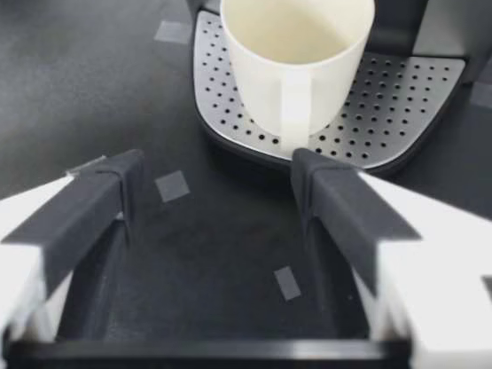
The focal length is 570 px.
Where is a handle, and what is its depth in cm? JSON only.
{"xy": [295, 82], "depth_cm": 28.3}
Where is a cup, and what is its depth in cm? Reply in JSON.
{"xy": [298, 10], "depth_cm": 33.9}
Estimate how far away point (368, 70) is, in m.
0.37
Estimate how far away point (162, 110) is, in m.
0.41
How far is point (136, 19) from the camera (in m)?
0.45
